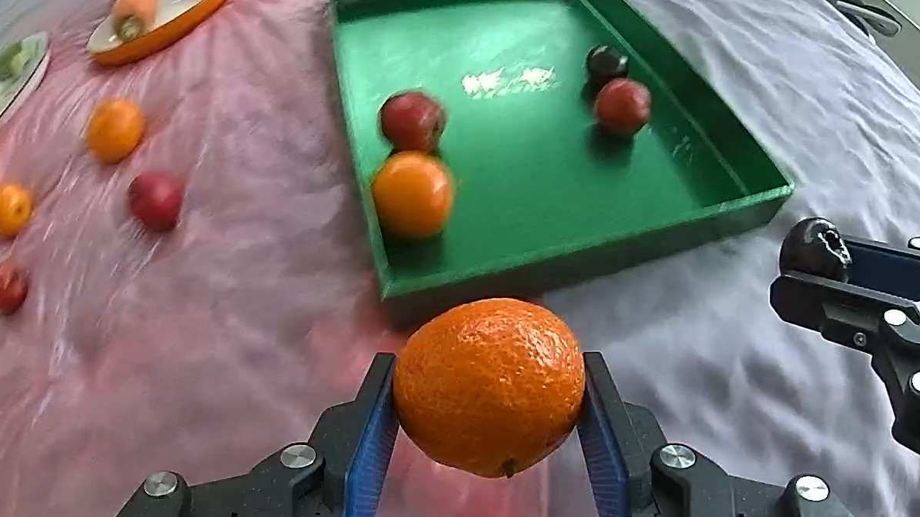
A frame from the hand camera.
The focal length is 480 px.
camera frame: the location of the carrot at (135, 8) relative to the green tray at (556, 204), as left/right, up/down, forward/back distances?
left: 35.8 cm, then up: 19.6 cm, then forward: 7.0 cm
Say whether the big orange at (487, 385) appears up or down from the green tray at (556, 204) in the image.
down
right or left: where does the big orange at (487, 385) have to go to get to the carrot?
left
Is the big orange at (487, 385) narrow enough for the jaws at an opening of 8.2 cm? True or false?
true
